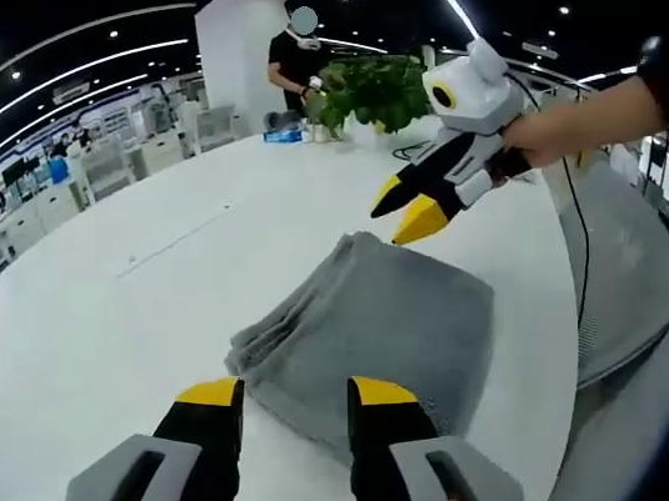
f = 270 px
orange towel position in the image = can't see any orange towel
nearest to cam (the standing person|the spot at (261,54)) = the standing person
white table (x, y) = (105,317)
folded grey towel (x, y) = (374,331)
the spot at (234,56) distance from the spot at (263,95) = 0.712 metres
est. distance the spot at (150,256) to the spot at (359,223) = 0.338 metres
